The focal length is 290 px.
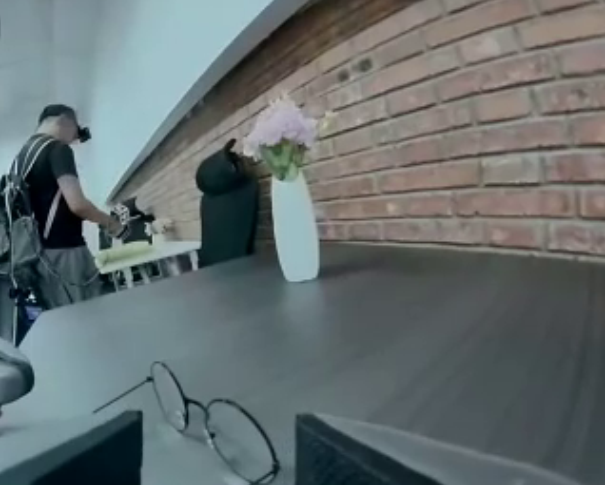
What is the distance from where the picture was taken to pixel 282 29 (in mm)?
844

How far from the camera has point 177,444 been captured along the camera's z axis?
0.512 feet

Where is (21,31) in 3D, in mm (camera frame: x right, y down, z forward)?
(-2575, -2298, 1632)

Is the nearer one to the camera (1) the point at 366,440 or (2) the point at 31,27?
(1) the point at 366,440

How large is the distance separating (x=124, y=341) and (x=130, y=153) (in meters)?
2.147

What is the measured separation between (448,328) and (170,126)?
65.03 inches

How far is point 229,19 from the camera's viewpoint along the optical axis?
2.636 feet

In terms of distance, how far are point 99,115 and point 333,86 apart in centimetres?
301.8

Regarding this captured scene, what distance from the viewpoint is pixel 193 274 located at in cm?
69.6

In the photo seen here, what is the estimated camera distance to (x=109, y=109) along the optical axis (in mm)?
2158

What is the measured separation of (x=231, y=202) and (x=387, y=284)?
77.1 cm

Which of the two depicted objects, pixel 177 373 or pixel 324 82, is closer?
pixel 177 373

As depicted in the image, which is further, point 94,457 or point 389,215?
point 389,215

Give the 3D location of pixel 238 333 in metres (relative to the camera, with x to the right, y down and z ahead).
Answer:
(-0.075, 0.112, 0.333)

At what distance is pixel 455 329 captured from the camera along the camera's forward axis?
0.292m

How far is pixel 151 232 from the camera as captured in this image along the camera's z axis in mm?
1901

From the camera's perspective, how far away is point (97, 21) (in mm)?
1975

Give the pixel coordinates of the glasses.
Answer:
(214, 432)
